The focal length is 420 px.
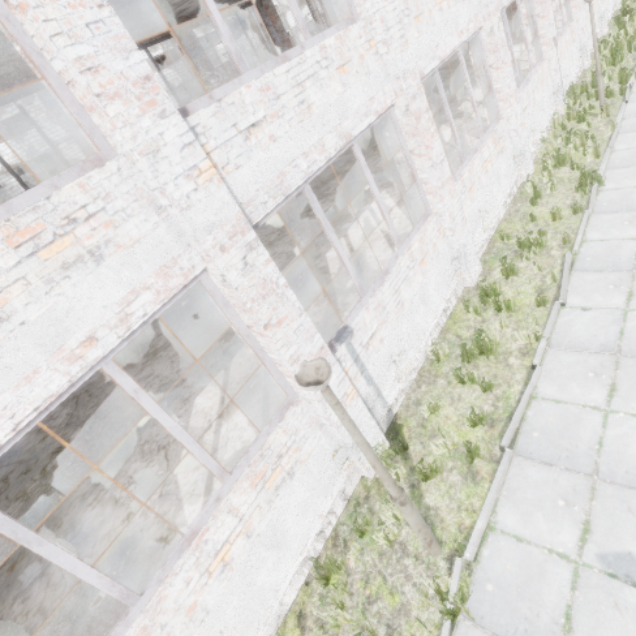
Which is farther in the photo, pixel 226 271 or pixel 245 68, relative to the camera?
pixel 245 68

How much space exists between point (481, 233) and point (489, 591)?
6.93 m

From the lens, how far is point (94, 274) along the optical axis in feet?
12.4

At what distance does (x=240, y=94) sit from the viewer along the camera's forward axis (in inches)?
181

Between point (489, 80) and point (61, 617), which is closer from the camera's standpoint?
point (61, 617)

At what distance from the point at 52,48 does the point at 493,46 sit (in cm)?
940

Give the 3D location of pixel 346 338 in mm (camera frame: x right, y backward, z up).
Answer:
(433, -6170, -273)

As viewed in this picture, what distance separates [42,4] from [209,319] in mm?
7817

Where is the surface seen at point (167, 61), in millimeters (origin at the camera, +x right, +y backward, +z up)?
(-18802, -51560, 32355)

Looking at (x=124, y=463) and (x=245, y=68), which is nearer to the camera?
(x=245, y=68)

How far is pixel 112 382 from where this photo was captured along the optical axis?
410 inches

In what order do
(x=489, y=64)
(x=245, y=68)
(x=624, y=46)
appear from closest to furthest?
(x=245, y=68), (x=489, y=64), (x=624, y=46)

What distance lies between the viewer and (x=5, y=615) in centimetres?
640

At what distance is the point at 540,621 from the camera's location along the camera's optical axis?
4348mm

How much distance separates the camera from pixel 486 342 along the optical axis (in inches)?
273

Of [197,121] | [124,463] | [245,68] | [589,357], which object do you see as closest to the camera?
[197,121]

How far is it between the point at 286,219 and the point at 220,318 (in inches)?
194

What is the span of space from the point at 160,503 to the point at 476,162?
8.79 metres

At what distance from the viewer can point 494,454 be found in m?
5.81

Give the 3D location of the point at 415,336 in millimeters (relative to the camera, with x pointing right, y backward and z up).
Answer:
(1777, -7477, -317)

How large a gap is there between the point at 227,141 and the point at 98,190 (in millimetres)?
1477

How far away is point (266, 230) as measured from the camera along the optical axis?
13.8m

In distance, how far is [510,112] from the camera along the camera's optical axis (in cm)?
978
